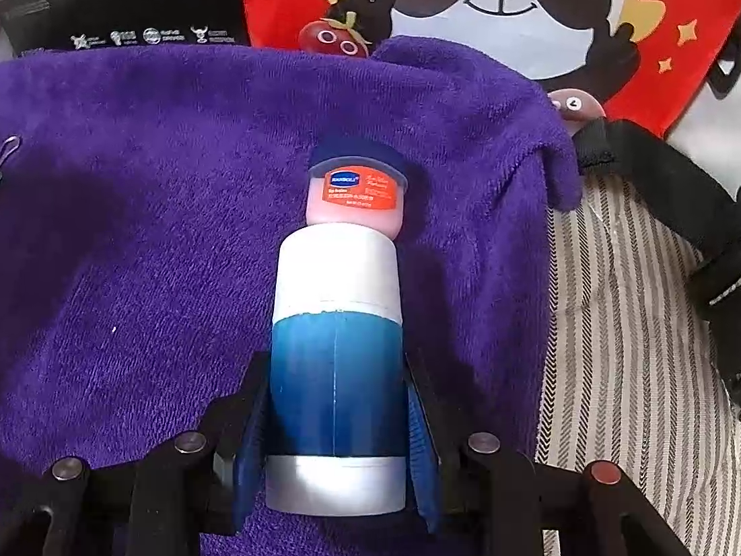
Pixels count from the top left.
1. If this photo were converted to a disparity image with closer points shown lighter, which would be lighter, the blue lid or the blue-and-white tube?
the blue-and-white tube
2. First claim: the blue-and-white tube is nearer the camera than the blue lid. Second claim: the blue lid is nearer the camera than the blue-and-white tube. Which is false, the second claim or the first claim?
the second claim
